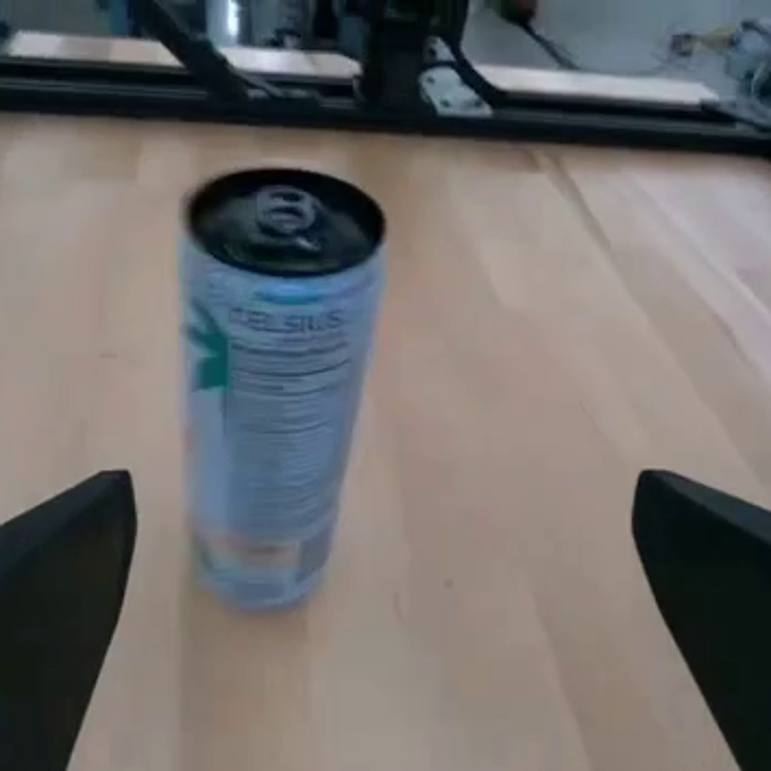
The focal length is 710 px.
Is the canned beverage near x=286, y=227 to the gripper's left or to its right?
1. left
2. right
1
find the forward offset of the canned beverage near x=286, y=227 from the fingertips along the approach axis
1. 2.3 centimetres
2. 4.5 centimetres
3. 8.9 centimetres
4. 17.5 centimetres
3
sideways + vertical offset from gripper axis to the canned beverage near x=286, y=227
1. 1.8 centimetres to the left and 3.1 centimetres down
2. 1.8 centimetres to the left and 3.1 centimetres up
2
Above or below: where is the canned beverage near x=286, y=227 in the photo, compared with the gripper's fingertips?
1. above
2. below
1
